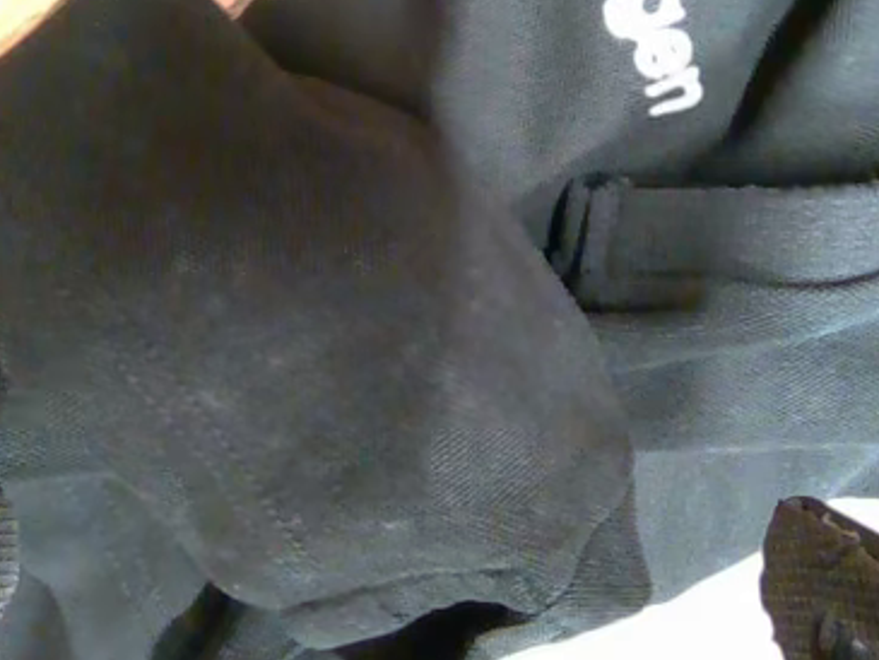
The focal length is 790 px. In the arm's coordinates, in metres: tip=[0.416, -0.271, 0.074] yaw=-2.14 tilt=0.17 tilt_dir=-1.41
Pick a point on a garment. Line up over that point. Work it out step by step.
Garment: at (620, 230)
Where the gripper would land: (380, 479)
Offset right in the image ≈ 0.047 m
Offset up in the image ≈ 0.019 m
Image right, in the arm's axes = (cos(yaw), sin(yaw)) = (cos(-2.14), sin(-2.14)) = (-0.539, -0.842)
Image up, in the arm's axes = (-sin(yaw), cos(yaw)) = (0.842, -0.539)
Move = offset right × image right + offset up × image up = 0.047 × (-0.539, -0.842) + 0.019 × (0.842, -0.539) = (-0.009, -0.050) m
New position = tip + move = (0.416, -0.271) + (-0.009, -0.050) = (0.407, -0.321) m
Distance to move = √((-0.009)² + (-0.050)²) = 0.051 m
Already lined up (within 0.02 m)? 0.051 ≥ 0.02, so no
